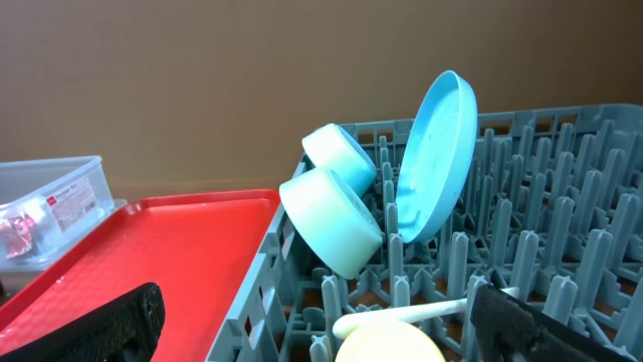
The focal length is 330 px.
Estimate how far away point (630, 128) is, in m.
0.46
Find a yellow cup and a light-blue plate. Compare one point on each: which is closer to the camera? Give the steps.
Yellow cup: at (389, 341), depth ≈ 16.8 cm
Light-blue plate: at (440, 145), depth ≈ 37.5 cm
Compare the depths: 16.8 < 37.5
Closer: yellow cup
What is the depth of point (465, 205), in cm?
43.7
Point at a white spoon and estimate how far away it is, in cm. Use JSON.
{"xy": [414, 313], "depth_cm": 23.2}
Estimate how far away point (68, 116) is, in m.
0.66
